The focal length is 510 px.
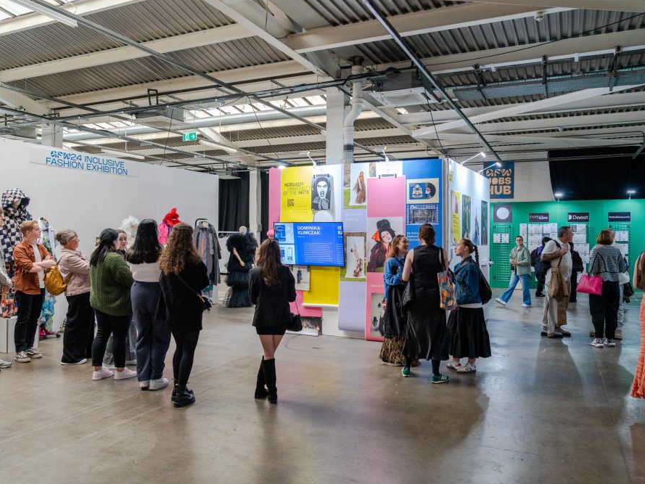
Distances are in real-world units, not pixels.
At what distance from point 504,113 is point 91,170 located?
6.82 metres

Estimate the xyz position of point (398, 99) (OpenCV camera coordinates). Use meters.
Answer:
(1.24, -2.32, 8.25)

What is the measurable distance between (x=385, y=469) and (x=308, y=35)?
199 inches

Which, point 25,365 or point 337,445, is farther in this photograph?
point 25,365

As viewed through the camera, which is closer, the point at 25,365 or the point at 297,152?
the point at 25,365

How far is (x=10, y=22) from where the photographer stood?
6.62 meters

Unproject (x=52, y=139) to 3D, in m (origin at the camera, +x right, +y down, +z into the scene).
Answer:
(-5.79, -2.20, 11.11)

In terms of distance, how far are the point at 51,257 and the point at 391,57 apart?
5022 millimetres

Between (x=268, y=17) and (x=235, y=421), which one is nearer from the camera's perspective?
(x=235, y=421)

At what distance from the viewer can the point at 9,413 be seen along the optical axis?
12.9 feet

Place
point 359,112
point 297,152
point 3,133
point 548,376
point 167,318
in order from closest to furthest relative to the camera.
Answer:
point 167,318
point 548,376
point 359,112
point 3,133
point 297,152

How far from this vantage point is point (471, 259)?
4972mm

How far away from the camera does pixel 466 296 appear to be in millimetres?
4903

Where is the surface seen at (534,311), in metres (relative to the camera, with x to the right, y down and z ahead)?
(4.04, 1.33, 9.62)

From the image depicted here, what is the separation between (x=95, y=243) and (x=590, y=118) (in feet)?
30.7

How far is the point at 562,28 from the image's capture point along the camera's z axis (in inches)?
232

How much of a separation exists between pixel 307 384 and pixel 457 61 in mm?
4721

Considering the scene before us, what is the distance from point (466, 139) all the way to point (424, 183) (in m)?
5.67

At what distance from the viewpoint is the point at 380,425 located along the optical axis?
3.69 meters

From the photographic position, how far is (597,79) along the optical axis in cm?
672

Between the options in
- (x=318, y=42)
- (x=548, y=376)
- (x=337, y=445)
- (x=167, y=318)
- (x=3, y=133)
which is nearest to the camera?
(x=337, y=445)

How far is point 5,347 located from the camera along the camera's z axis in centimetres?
600

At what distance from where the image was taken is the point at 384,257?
265 inches
